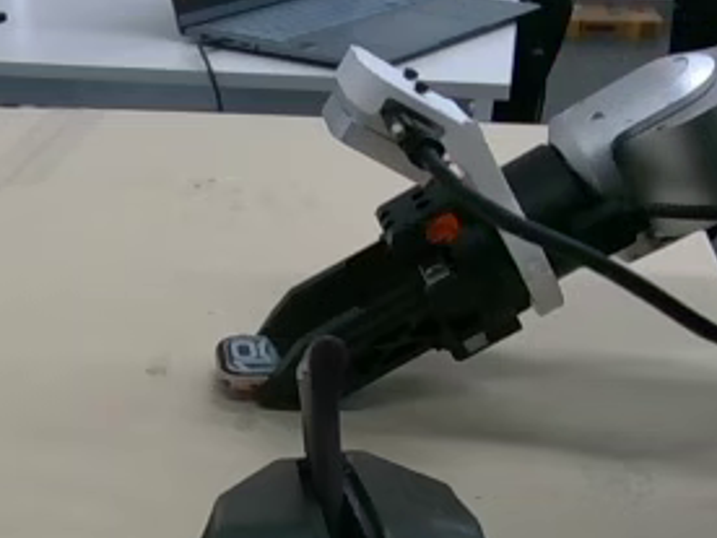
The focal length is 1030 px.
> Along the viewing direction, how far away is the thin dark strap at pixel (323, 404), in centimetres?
9.6
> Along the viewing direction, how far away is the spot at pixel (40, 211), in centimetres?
56.6
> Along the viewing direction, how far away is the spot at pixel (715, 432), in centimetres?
39.2
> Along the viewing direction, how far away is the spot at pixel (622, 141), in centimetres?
37.4
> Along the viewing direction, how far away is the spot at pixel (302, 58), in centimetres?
94.3
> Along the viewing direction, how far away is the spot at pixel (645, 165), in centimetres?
37.1
